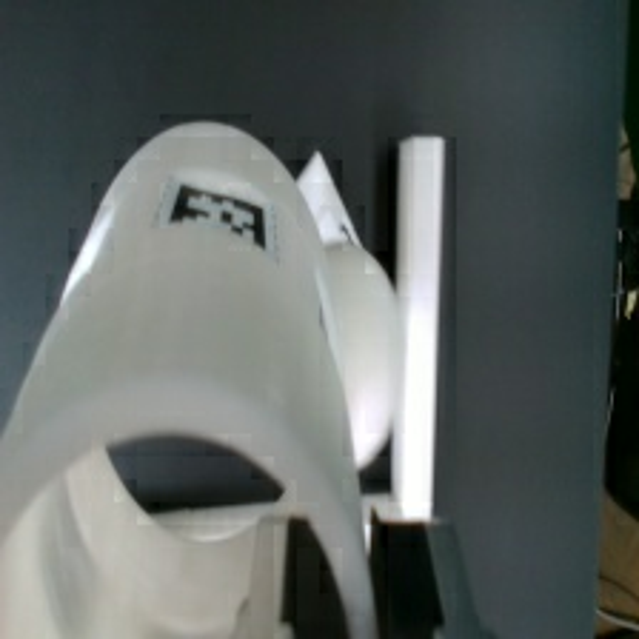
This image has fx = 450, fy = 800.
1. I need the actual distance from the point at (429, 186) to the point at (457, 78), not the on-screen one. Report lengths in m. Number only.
0.064
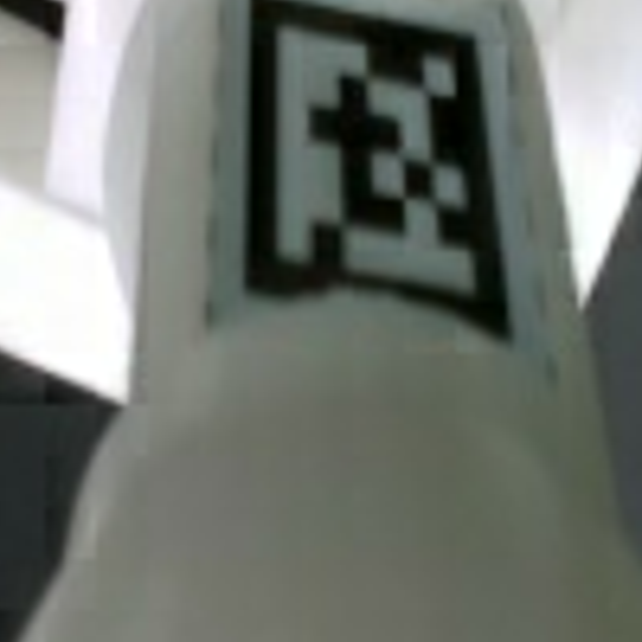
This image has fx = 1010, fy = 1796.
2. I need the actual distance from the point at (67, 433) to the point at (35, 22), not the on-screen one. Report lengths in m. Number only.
0.059
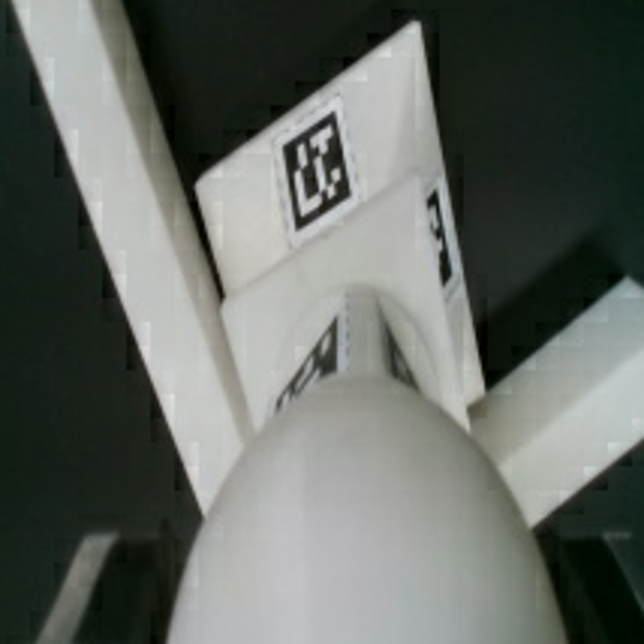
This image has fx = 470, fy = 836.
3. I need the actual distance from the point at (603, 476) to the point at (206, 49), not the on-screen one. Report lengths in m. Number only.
0.193
